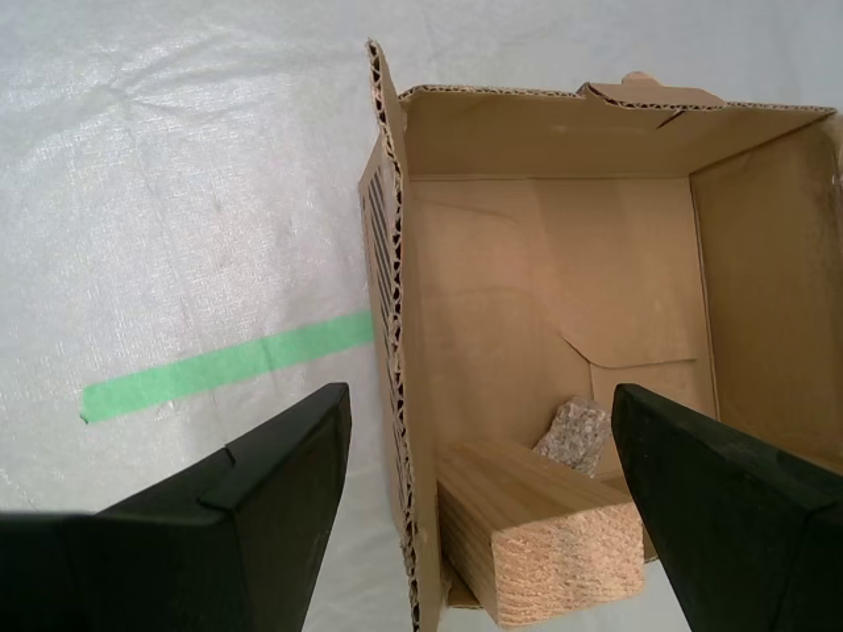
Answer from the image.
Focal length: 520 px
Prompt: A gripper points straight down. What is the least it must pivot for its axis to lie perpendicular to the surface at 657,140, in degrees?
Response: 89°

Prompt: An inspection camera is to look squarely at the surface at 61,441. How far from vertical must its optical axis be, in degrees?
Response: 0°

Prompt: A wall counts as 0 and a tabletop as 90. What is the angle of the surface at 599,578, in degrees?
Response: 85°

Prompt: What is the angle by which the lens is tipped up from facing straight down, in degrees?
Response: 14°

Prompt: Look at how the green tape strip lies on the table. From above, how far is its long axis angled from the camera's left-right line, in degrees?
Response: 16°

